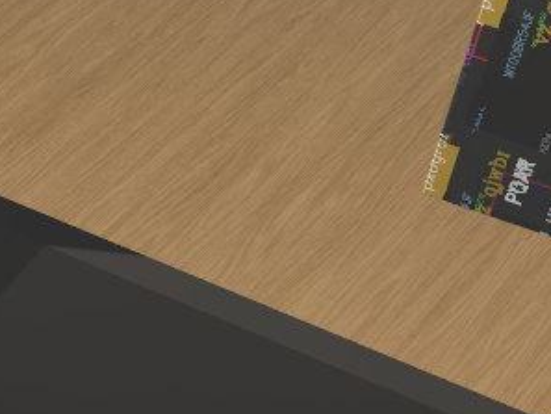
How far from pixel column 384, row 153 is pixel column 169, row 158 in feet? Just the number.
0.8
Estimate how far from the lens pixel column 305, row 227 is. (Unit: feet) Just the number.
8.6
Which of pixel column 529, row 320 and pixel column 518, row 162 is the camera farther from?
pixel column 529, row 320
Now find how far pixel column 305, row 227 is from pixel column 294, row 17. (Unit: feet) Just the number.
1.4
closest to cam between pixel column 503, row 385 and pixel column 294, row 17?
pixel column 503, row 385
What is the distance between the camera and pixel column 384, row 153 in feet? Just the number.
9.0
Tell me the distance from the viewpoint to pixel column 169, row 158. (Unit: feet) Just the number.
8.9
